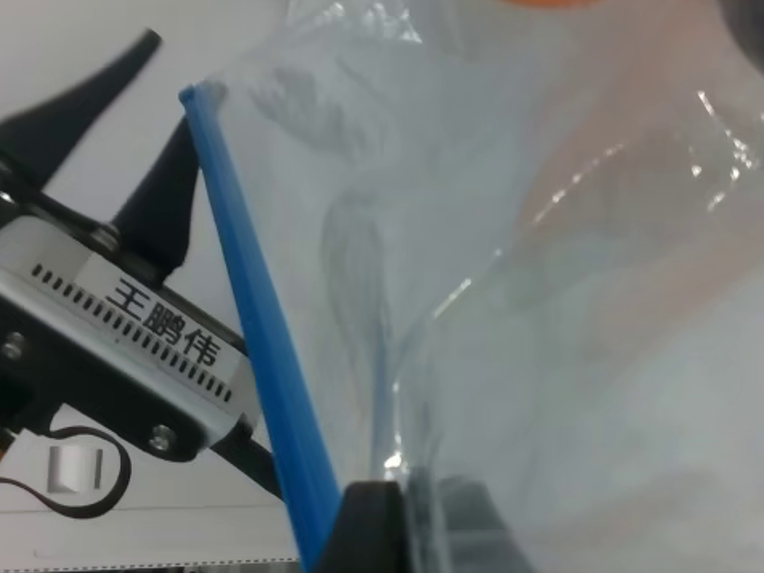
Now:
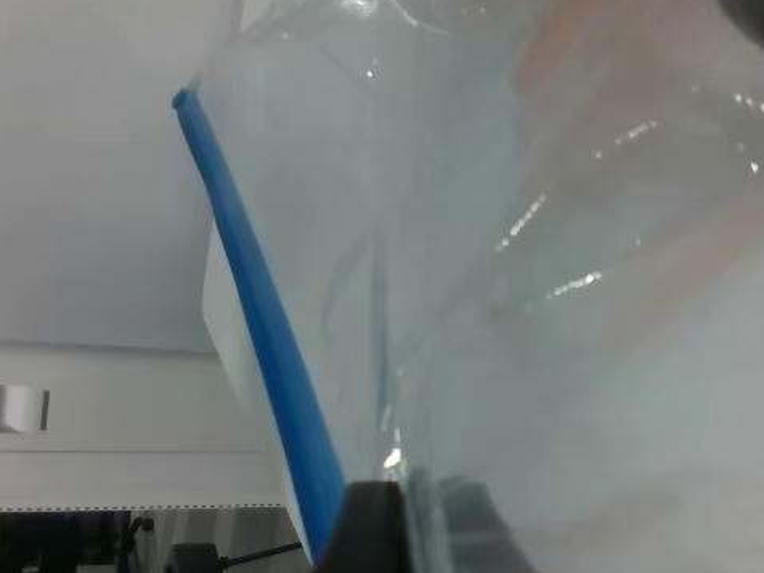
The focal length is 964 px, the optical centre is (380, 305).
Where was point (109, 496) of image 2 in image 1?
[162, 553]
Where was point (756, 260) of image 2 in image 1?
out of view
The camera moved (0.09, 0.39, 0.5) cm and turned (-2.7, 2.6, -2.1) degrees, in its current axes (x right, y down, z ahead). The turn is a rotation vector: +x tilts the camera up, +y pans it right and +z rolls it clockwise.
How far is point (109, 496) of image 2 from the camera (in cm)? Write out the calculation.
In image 1: (162, 553)
Lens distortion: small
Without the rotation = (162, 553) rotated by (2.7, -2.6, 2.1) degrees = (110, 499)
Shift in y = 499 - 496 = 3 px, too small to triangulate
Depth by eye ≈ 113.5 cm
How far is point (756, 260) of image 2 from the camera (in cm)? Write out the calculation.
In image 1: out of view, so can't triangulate
Depth by eye ≈ 26.9 cm
